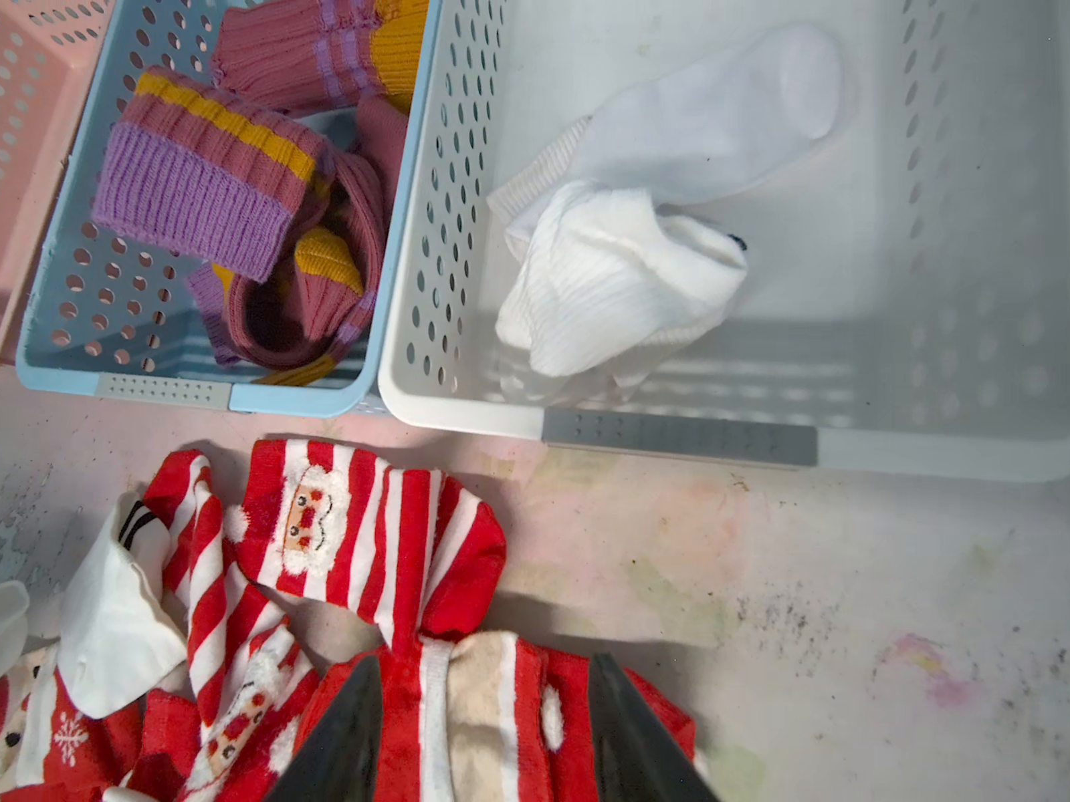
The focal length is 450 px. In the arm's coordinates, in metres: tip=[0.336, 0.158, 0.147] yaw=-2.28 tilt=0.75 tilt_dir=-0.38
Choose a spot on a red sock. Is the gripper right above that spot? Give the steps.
Red sock: at (429, 729)
Where the gripper would land: (554, 593)
Offset right in the picture ≈ -0.053 m
Offset up in the picture ≈ -0.052 m
Picture right, in the arm's axes = (cos(yaw), sin(yaw)) = (cos(-2.28), sin(-2.28)) = (-0.651, -0.759)
Picture up, in the arm's axes = (-sin(yaw), cos(yaw)) = (0.759, -0.651)
Move = offset right · picture right + offset up · picture up = -0.053 · (-0.651, -0.759) + (-0.052) · (0.759, -0.651) = (-0.005, 0.074) m
Goal = tip + move = (0.336, 0.158) + (-0.005, 0.074) = (0.331, 0.232) m
Distance to move = √((-0.005)² + 0.074²) = 0.074 m
Lined up (within 0.02 m)? 0.074 ≥ 0.02, so no
